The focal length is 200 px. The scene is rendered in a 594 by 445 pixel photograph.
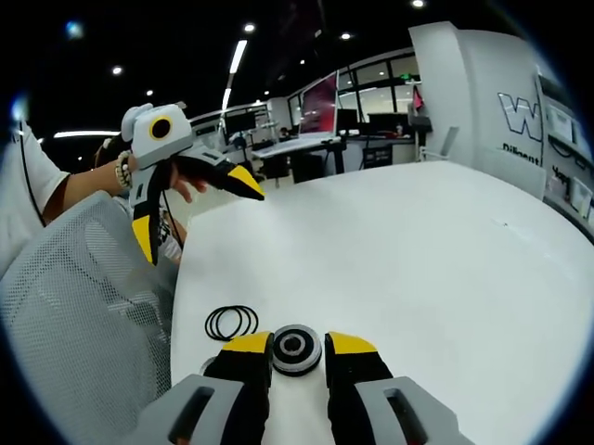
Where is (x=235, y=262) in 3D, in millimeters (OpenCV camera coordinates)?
(-89, 39, 259)

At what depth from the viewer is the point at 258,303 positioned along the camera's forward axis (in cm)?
19.1

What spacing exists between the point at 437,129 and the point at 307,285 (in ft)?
7.307

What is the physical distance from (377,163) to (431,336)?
1.877 meters

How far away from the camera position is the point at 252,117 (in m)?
2.626

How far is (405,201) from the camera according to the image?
1.120 ft

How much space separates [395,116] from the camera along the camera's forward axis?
6.286 ft

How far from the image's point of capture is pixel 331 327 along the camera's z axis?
156 millimetres

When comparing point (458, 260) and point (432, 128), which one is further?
point (432, 128)

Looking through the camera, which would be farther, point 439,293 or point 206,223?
point 206,223

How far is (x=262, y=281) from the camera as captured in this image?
0.721 feet

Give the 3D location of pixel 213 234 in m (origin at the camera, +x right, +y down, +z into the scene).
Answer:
(-0.162, 0.000, 0.347)

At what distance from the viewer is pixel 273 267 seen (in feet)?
0.783

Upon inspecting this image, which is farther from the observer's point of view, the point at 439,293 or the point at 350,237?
the point at 350,237

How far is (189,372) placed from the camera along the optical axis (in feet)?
0.405

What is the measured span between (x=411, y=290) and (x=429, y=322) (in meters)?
0.041

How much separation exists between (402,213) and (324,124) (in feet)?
1.429
